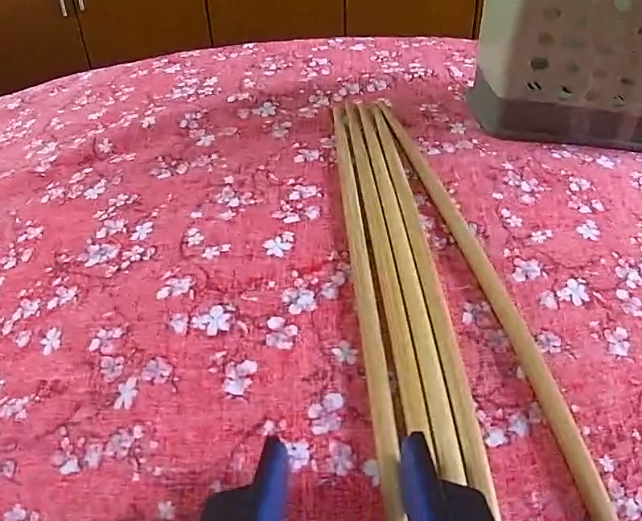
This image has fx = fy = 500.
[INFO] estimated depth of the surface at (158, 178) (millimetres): 226
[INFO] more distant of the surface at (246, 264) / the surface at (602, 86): surface at (602, 86)
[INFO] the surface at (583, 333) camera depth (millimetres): 153
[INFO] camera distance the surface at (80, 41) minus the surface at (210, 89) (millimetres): 942
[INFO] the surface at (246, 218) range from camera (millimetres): 199
